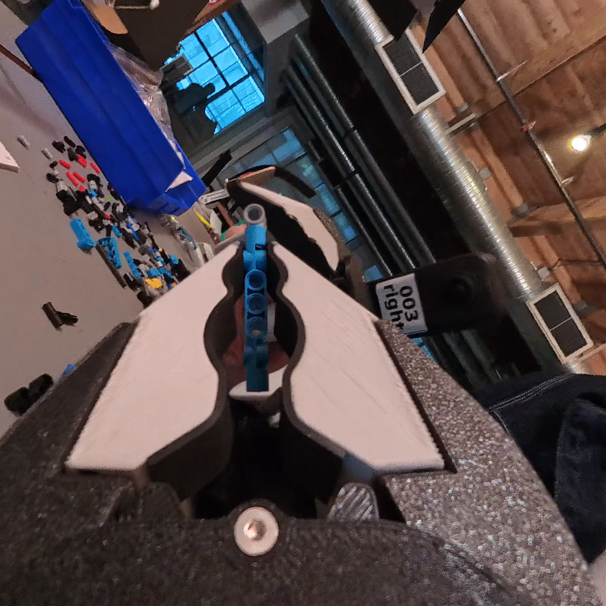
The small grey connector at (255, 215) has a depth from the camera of 132 millimetres.
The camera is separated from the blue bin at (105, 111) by 479 millimetres.
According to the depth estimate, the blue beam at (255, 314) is 133 millimetres from the camera.
